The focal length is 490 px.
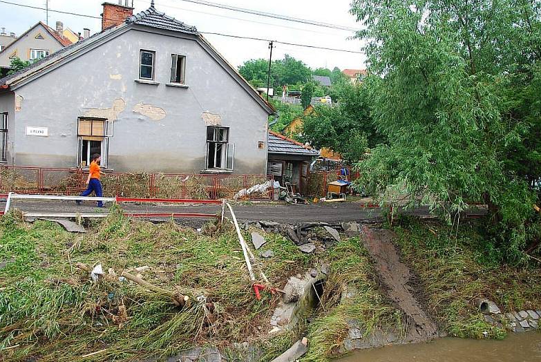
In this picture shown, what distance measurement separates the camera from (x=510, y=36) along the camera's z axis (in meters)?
13.2

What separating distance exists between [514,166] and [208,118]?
11120 millimetres

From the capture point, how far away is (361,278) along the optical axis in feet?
38.9

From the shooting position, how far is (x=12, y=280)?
901 centimetres

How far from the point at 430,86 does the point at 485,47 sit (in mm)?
3141

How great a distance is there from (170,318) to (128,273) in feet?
4.20

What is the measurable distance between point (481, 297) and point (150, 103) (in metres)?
12.7

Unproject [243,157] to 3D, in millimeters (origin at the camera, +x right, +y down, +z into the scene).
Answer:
(-1112, -984, 20269)

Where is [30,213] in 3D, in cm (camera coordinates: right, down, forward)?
(-582, 80, 1192)

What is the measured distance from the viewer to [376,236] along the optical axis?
44.0ft

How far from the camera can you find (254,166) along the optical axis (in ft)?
67.6

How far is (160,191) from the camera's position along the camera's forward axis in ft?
57.4

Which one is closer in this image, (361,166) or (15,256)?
(15,256)

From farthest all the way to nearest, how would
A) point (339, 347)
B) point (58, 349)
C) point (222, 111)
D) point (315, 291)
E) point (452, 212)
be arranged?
point (222, 111), point (452, 212), point (315, 291), point (339, 347), point (58, 349)

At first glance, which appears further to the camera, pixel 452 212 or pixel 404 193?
pixel 452 212

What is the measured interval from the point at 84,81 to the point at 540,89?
14.0m

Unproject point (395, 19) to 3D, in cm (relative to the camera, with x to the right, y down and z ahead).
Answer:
(297, -383, 1165)

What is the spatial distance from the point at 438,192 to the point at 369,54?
408 centimetres

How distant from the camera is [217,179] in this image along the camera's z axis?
1894 cm

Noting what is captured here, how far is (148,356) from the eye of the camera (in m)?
8.37

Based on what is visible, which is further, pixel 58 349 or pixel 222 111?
pixel 222 111

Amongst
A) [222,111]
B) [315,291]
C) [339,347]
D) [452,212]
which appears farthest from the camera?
[222,111]

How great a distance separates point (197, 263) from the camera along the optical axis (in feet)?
35.8
